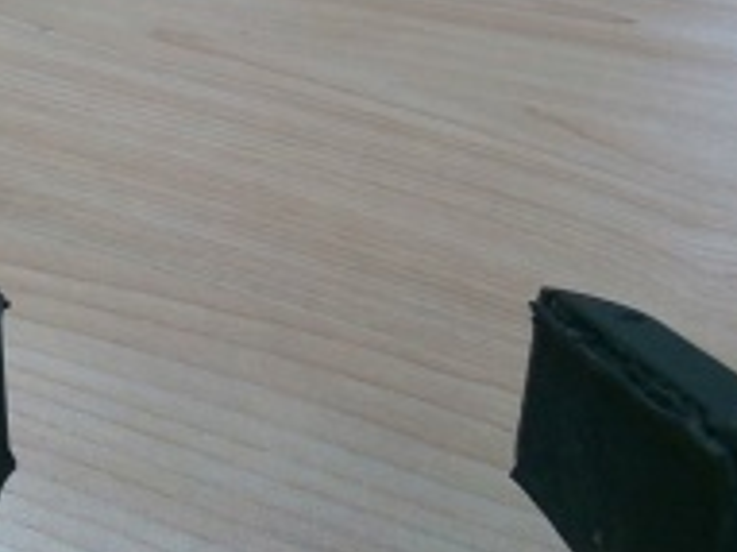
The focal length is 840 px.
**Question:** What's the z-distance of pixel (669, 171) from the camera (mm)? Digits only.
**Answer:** 240

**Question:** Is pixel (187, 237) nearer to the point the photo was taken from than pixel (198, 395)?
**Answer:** No

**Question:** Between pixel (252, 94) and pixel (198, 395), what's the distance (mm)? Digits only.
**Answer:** 105

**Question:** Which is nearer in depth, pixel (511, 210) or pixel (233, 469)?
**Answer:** pixel (233, 469)

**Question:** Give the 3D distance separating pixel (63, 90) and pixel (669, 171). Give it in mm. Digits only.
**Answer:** 169

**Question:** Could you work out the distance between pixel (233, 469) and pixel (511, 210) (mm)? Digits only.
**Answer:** 101

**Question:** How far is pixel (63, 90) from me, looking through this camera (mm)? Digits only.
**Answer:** 237

